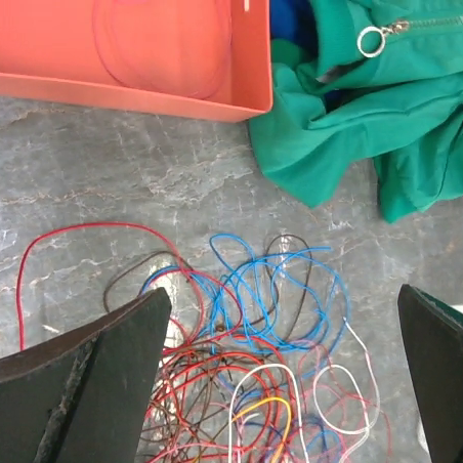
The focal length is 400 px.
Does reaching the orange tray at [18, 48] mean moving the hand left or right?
I'm going with left.
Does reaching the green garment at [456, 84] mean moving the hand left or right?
I'm going with right.
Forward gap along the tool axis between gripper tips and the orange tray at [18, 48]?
20.1 centimeters or so.
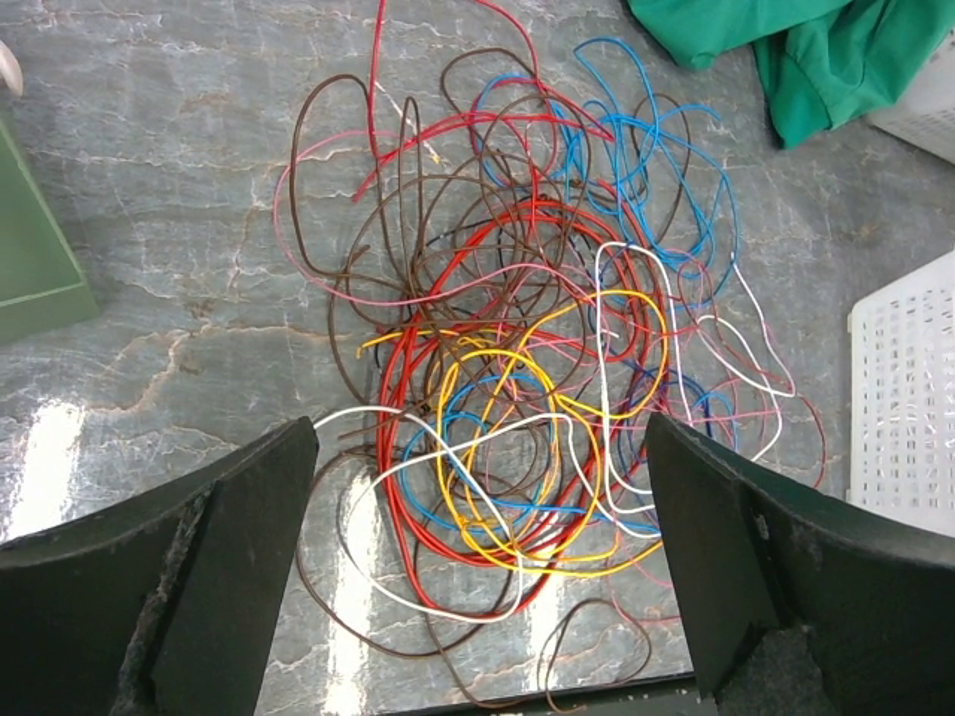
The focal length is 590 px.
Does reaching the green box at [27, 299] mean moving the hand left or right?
I'm going with left.
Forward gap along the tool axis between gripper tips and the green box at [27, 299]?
5.5 centimeters or so.
